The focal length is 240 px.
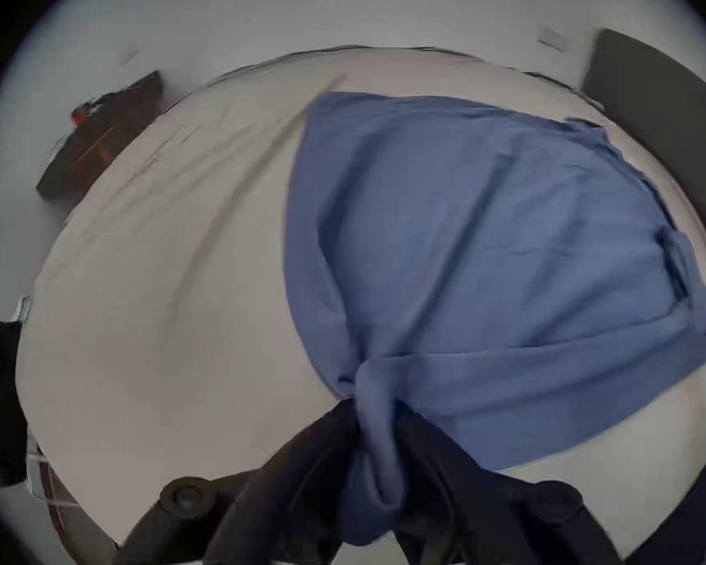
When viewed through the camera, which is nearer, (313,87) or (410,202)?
(410,202)

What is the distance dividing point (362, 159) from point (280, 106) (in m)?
0.28

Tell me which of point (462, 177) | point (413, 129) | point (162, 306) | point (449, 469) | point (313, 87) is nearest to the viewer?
point (449, 469)

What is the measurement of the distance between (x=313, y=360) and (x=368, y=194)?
13.9cm

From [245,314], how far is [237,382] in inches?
1.73

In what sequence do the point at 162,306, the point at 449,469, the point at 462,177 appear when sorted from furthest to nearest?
the point at 462,177 → the point at 162,306 → the point at 449,469

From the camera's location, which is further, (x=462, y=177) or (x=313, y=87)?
(x=313, y=87)

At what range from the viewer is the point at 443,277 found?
0.15m

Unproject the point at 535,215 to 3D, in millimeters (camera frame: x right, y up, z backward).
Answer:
(162, 64, -173)

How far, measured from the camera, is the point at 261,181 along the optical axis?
22.1 centimetres

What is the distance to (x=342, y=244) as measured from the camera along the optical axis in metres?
0.17

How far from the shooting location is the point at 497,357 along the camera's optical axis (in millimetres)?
124

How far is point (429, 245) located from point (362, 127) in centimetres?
20.3

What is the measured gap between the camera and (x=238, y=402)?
0.417 ft

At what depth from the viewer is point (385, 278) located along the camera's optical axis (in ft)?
0.52

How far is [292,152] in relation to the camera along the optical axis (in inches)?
9.76

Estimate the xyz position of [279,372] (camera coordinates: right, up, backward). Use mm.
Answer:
(-44, -53, -134)

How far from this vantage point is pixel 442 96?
1.099 ft

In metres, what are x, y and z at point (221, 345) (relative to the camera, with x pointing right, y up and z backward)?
(-0.088, -0.040, -0.143)

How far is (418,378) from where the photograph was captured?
125mm

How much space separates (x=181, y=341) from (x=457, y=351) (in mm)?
188

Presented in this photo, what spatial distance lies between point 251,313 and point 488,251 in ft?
0.57

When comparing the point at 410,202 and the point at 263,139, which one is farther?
the point at 263,139
